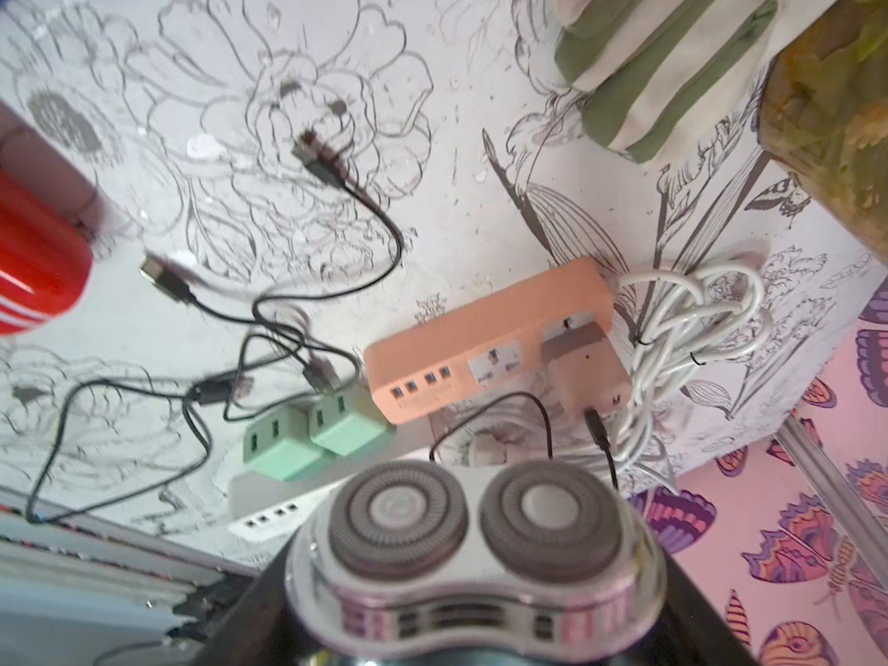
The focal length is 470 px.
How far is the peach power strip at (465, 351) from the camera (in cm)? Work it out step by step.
True size ~ 15.4 cm
Edge pixels: (370, 391), (610, 291)
Size in pixels = sqrt((610 - 370)**2 + (391 - 291)**2) = 260 px
Depth = focal length * true size / size in pixels = 470 * 15.4 / 260 = 27.8 cm
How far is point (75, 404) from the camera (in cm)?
25.5
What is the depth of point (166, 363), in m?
0.255
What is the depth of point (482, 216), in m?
0.252
